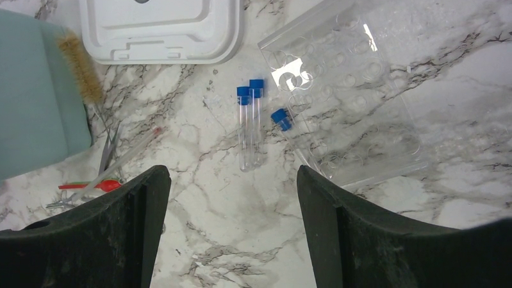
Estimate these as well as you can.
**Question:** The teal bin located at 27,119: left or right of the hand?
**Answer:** left

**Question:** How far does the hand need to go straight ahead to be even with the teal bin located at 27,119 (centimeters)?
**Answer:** 12.8

